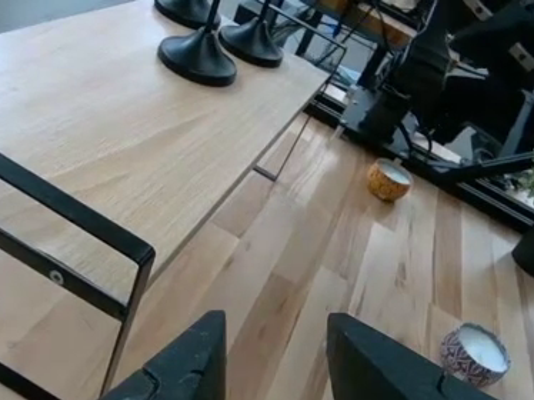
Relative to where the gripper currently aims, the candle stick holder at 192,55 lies 49 millimetres to the left and 86 millimetres up.
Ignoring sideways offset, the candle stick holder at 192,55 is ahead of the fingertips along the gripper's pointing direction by 318 millimetres.
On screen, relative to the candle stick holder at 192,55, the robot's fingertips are lower.
